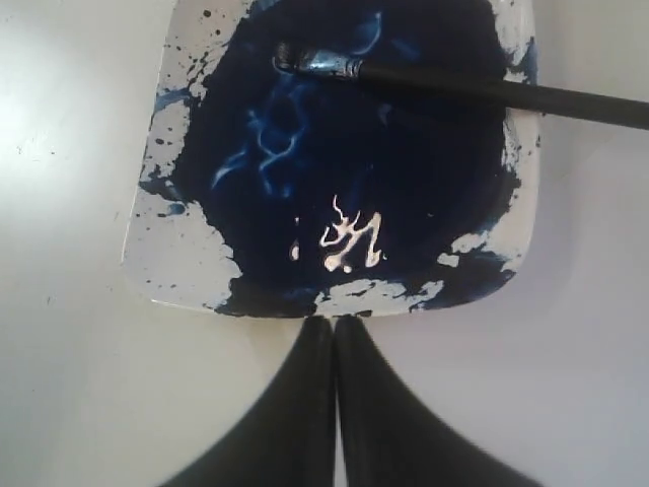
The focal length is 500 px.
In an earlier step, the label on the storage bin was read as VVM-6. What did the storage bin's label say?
It said VVM-6.
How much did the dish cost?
I can't tell the dish's price from the photo.
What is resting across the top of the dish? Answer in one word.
Brush
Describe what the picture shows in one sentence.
A black-handled brush rests on a white dish stained with dark blue, on a pale surface, with dark gripper fingers at the bottom edge.
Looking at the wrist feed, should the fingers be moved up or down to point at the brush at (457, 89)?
Up.
